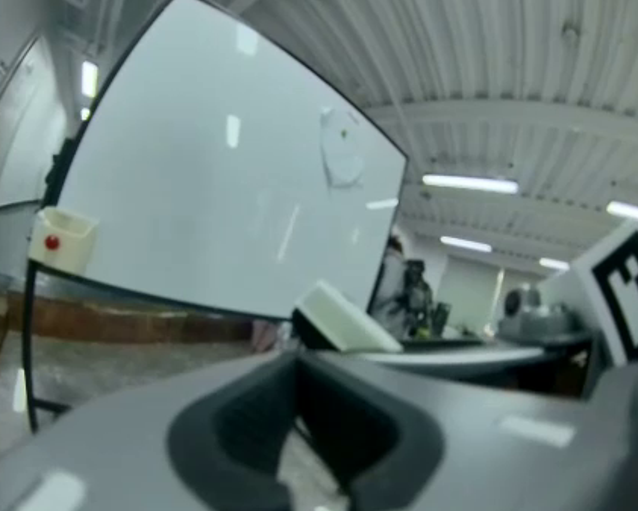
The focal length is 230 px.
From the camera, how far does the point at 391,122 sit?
7.849ft

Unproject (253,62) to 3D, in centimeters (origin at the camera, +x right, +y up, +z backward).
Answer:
(-19.8, 61.9, -57.2)

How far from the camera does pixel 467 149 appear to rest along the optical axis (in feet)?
8.574

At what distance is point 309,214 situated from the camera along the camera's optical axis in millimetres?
802

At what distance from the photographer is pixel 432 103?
6.654ft

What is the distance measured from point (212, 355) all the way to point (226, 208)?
66.97 inches

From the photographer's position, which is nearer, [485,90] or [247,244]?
[247,244]

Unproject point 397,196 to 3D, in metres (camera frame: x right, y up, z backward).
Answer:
(0.408, 0.299, -1.130)

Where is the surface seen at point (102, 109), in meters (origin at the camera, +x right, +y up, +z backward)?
(-0.535, 0.360, -0.357)

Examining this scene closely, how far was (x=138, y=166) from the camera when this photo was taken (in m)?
0.451

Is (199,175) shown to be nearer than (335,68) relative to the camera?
Yes

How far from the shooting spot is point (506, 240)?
4346 mm

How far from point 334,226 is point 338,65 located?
2133mm

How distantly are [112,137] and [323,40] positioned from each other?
2.216m

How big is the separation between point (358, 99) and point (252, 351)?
3.026 metres

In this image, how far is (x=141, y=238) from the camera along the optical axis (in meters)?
0.489

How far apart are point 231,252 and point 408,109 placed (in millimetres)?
2578

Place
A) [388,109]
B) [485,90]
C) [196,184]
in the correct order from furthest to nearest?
[388,109] > [485,90] > [196,184]

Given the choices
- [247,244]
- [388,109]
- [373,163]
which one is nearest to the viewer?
[247,244]

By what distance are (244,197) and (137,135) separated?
34.6 cm

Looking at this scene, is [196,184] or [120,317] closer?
[196,184]

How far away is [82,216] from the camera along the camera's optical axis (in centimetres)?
38.6

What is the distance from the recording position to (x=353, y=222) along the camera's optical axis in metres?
0.948
